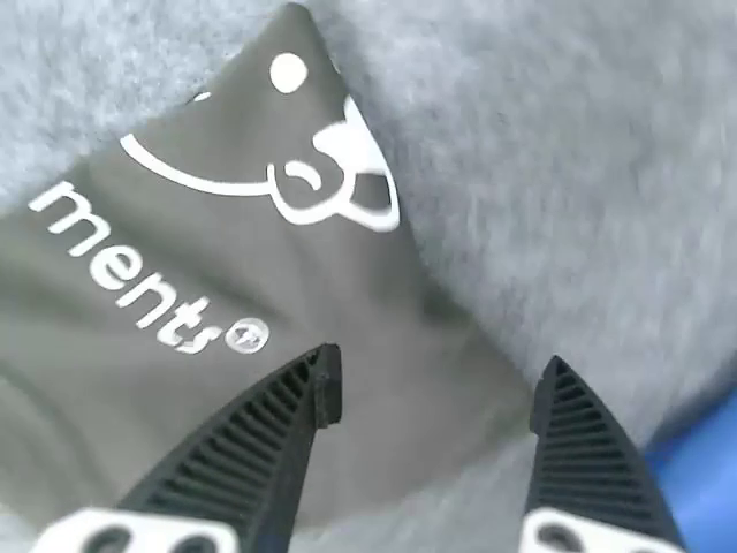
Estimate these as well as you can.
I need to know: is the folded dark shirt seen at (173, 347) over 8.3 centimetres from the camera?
yes
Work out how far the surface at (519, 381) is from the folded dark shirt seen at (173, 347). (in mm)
122 millimetres
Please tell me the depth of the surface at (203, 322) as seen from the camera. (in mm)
170 millimetres
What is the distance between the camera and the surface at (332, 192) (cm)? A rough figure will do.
16 centimetres
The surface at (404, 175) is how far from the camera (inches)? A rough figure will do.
7 inches
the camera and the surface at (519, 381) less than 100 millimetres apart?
no
